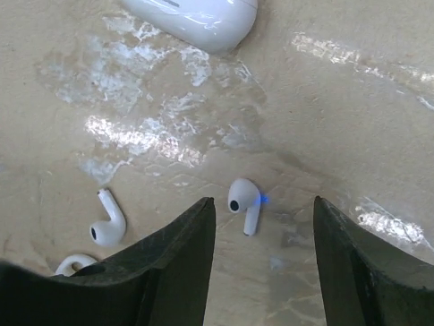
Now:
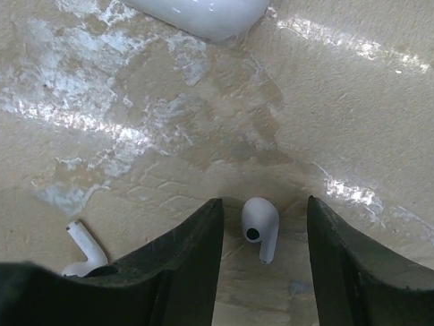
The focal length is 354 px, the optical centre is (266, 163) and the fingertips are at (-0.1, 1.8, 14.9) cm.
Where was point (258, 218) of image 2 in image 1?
[242, 195]
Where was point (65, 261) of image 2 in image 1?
[94, 219]
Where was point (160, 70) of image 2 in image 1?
[174, 74]
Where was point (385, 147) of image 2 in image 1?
[351, 143]
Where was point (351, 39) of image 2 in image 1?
[322, 54]
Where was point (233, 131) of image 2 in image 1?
[227, 123]
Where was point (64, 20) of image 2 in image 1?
[110, 36]
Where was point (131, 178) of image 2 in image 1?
[148, 157]
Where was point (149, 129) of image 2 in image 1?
[164, 119]
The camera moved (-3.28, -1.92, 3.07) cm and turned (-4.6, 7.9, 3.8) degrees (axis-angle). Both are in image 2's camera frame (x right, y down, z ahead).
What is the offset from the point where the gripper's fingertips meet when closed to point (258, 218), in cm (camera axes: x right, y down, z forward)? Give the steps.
In image 1: (242, 195)
Lens distortion: small
Without the rotation = (242, 195) rotated by (4.6, -7.9, -3.8) degrees = (194, 170)
Disparity in x = 194 - 258 = -64 px
Pixels from centre = 194 - 266 = -72 px
Depth = (focal length · move right - pixels from centre · move ahead) / disparity = (354 · (-3.28) - (-72) · 3.07) / (-64) = (-1161.12 - (-221.04)) / (-64) = -940.08 / (-64) = 14.7 cm
Right of the camera = (x - centre x) · depth / focal length = (258 - 266) · 14.7 / 354 = -0.3 cm
Down from the camera = (y - centre y) · depth / focal length = (218 - 163) · 14.7 / 354 = 2.3 cm
From the fingertips = (right, down, depth) - fingertips = (-0.3, 2.3, 14.7) - (-0.1, 1.8, 14.9) = (-0.2, 0.5, -0.2) cm
If I closed now, would that point be between the fingertips? yes
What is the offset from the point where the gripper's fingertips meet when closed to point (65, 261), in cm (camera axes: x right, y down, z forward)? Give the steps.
In image 1: (94, 219)
Lens distortion: small
Without the rotation = (94, 219) rotated by (4.6, -7.9, -3.8) degrees = (35, 207)
Disparity in y = 207 - 261 = -54 px
Pixels from centre = 207 - 163 = 44 px
Depth = (focal length · move down - pixels from centre · move ahead) / disparity = (354 · (-1.92) - 44 · 3.07) / (-54) = (-679.68 - 135.08) / (-54) = -814.76 / (-54) = 15.1 cm
Right of the camera = (x - centre x) · depth / focal length = (65 - 266) · 15.1 / 354 = -8.6 cm
Down from the camera = (y - centre y) · depth / focal length = (261 - 163) · 15.1 / 354 = 4.2 cm
From the fingertips = (right, down, depth) - fingertips = (-8.6, 4.2, 15.1) - (-0.1, 1.8, 14.9) = (-8.5, 2.4, 0.2) cm
If I closed now, would that point be between the fingertips? no
